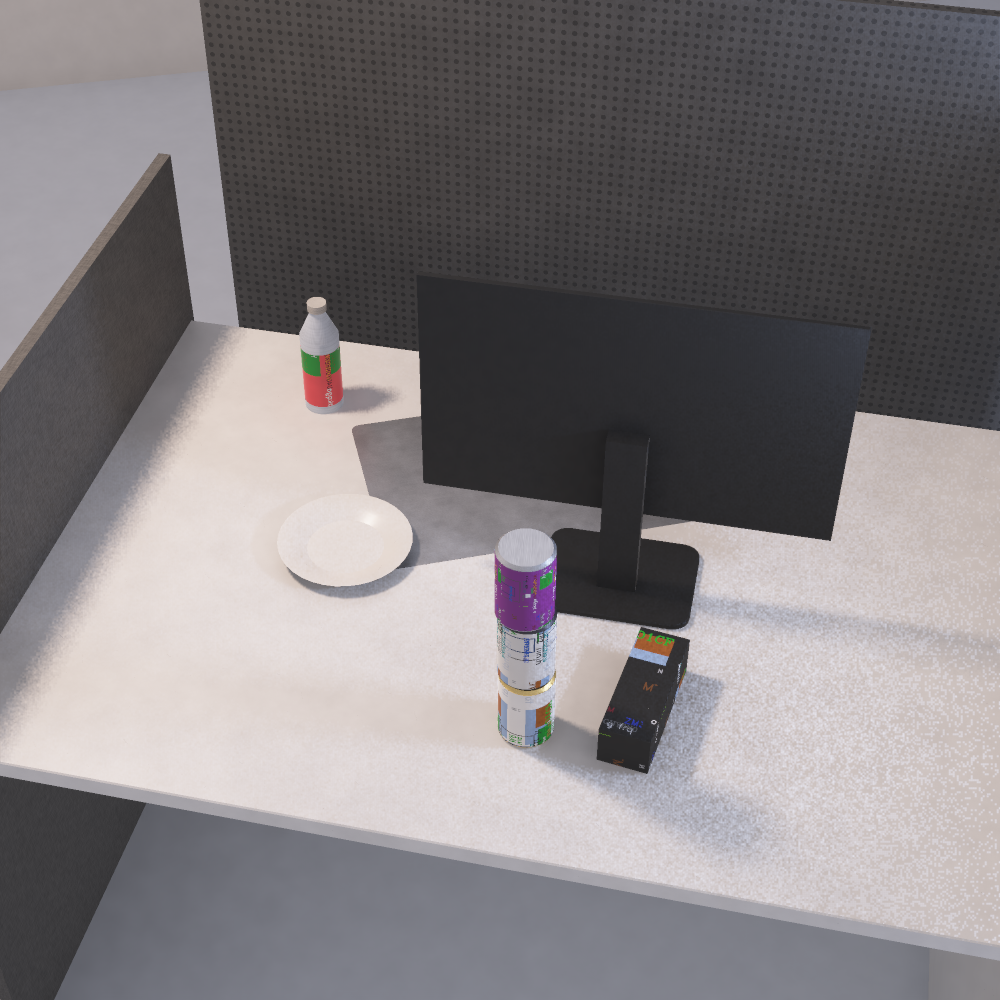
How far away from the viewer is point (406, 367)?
2763 millimetres

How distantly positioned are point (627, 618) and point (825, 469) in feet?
1.161

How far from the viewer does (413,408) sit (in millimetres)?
2681

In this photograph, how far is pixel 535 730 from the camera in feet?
6.996

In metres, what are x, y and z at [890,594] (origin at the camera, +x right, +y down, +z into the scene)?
(0.559, 0.135, 2.372)

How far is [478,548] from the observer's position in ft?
7.995

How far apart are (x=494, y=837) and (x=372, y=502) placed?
628 millimetres

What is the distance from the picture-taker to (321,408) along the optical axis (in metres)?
2.661

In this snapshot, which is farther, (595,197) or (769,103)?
(595,197)

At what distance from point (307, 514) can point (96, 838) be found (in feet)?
2.427

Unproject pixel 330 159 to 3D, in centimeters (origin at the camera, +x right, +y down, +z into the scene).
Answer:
(-29.5, -59.2, 288.1)

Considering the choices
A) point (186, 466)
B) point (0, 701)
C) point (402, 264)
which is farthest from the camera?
point (402, 264)

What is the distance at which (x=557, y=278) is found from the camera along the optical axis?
2943mm

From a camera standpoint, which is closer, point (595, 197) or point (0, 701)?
point (0, 701)

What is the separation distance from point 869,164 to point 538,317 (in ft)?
2.758

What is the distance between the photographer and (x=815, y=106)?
8.602ft

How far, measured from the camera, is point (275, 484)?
254.1 cm

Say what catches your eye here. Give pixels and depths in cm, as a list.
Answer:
- bottle (321, 360): 259.7 cm
- can (525, 579): 194.5 cm
